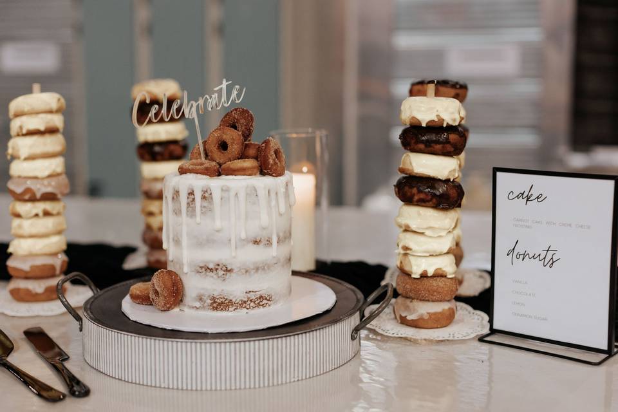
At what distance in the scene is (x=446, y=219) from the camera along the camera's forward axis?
1157mm

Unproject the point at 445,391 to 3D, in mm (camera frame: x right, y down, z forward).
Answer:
(170, 230, 960)

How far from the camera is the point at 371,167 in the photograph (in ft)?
12.8

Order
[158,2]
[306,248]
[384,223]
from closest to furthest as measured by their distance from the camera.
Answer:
1. [306,248]
2. [384,223]
3. [158,2]

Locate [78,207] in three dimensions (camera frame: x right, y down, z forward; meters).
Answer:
(-0.71, 0.00, 2.40)

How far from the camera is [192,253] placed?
1.08 metres

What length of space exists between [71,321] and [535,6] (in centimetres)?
305

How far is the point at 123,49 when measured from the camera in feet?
14.1

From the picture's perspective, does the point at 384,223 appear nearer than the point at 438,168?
No

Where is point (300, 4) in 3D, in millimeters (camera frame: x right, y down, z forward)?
(-44, -1014, 3898)

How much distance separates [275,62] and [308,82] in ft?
0.84

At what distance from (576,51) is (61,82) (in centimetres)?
284

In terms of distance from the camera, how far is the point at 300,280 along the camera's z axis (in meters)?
1.25

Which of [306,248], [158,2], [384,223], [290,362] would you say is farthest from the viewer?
[158,2]

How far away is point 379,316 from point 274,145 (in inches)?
13.6

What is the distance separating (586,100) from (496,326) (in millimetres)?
2793

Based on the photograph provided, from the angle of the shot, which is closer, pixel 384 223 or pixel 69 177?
pixel 384 223

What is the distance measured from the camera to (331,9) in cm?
379

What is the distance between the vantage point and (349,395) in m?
0.95

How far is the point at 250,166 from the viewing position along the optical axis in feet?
3.57

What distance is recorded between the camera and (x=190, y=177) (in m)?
1.08

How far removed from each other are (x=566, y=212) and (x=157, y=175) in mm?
808

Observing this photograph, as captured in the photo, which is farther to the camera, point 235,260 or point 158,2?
point 158,2
